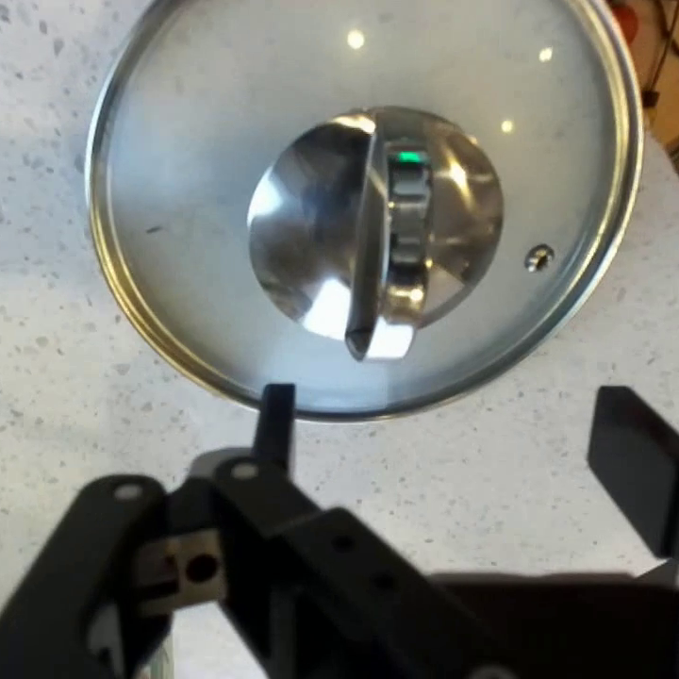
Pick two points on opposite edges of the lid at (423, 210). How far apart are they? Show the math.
Physical size ≈ 17.3 cm
Opposite edges: (91, 210), (631, 210)
Apparent size = 631 − 91 = 540 px
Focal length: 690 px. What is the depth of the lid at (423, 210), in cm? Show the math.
Depth = focal length × physical size / apparent size = 690 × 17.3 / 540 = 22.1 cm
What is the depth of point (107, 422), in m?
0.27
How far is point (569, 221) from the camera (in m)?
0.23
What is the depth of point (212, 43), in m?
0.19
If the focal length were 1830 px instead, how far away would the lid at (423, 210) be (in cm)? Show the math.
Depth = focal length × physical size / apparent size = 1830 × 17.3 / 540 = 58.6 cm
